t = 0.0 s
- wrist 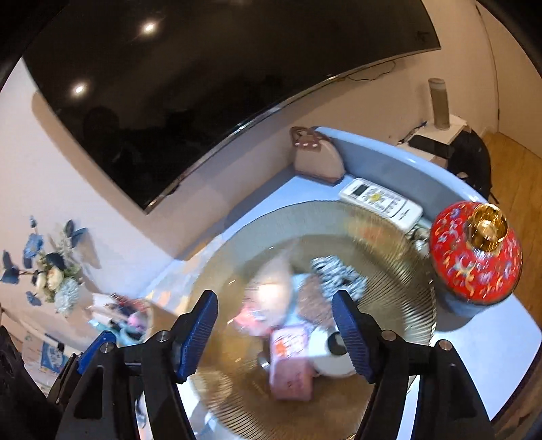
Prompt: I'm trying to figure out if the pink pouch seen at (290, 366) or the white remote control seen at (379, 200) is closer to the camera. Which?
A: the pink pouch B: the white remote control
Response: A: the pink pouch

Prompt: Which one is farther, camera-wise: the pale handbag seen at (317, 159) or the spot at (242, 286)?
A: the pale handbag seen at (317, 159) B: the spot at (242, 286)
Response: A: the pale handbag seen at (317, 159)

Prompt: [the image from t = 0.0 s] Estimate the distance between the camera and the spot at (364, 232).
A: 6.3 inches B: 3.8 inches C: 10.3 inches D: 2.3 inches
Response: C: 10.3 inches

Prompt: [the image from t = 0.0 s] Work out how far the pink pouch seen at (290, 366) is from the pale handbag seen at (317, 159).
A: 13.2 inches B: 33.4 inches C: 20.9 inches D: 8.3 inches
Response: A: 13.2 inches

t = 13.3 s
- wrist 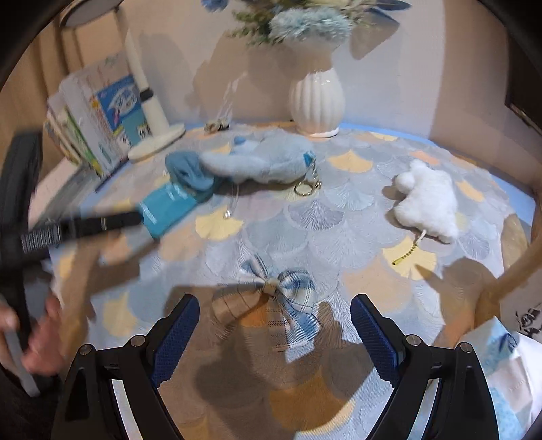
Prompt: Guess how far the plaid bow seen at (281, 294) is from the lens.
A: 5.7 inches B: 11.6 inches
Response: A: 5.7 inches

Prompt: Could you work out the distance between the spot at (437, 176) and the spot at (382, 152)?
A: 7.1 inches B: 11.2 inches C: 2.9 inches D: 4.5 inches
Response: D: 4.5 inches

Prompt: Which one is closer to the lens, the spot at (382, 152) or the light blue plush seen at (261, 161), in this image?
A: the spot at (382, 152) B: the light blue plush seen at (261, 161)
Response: B: the light blue plush seen at (261, 161)

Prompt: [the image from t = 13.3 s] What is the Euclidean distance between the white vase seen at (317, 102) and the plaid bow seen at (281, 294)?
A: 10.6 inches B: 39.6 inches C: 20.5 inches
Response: A: 10.6 inches

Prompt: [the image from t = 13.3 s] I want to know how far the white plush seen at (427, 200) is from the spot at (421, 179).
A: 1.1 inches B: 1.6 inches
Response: A: 1.1 inches

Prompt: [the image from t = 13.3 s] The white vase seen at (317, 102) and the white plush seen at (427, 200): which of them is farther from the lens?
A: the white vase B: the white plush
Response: A: the white vase

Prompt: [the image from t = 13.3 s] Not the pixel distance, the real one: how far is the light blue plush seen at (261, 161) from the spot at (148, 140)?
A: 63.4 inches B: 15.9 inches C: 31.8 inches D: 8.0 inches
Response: B: 15.9 inches

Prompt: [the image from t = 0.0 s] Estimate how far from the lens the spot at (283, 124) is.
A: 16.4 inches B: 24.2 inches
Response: A: 16.4 inches

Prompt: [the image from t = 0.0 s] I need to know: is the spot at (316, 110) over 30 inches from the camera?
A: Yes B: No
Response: B: No

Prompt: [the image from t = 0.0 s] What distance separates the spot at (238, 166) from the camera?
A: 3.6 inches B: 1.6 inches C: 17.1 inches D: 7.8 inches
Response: C: 17.1 inches

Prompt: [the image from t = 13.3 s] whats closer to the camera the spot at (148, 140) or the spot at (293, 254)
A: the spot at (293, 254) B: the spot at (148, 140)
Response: A: the spot at (293, 254)

